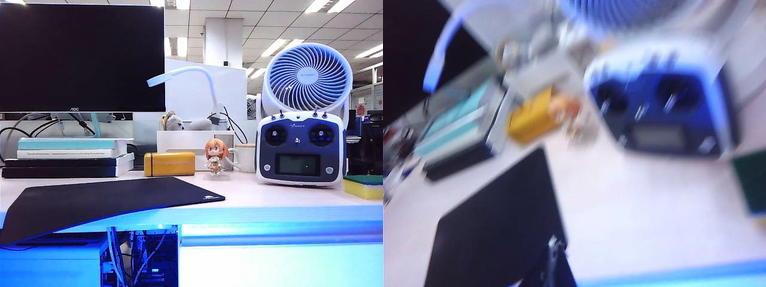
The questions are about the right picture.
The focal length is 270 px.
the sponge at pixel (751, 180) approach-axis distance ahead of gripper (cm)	15.0
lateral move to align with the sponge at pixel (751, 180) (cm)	right: 17.5
